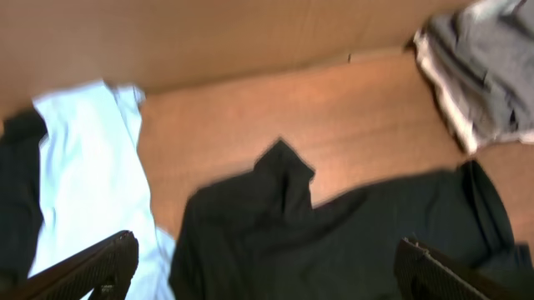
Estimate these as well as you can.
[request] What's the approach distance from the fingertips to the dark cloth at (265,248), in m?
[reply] Approx. 0.245 m.
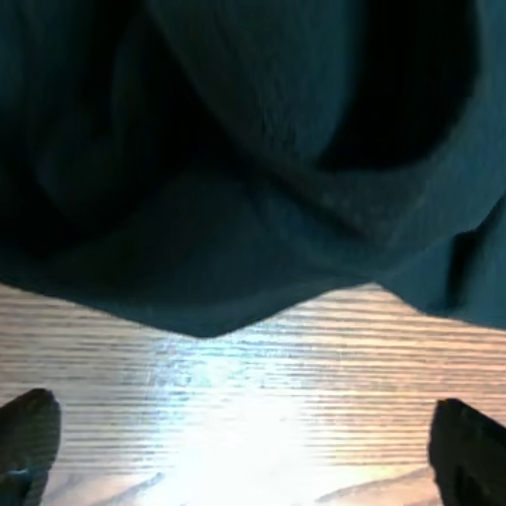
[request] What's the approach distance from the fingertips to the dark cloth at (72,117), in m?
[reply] Approx. 0.062 m.
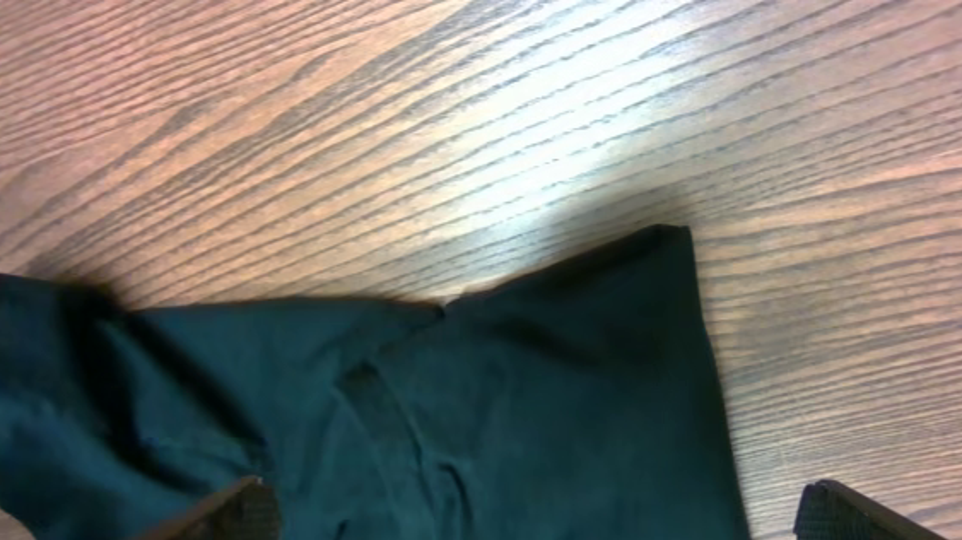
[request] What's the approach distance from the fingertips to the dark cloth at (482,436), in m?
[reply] Approx. 0.152 m.
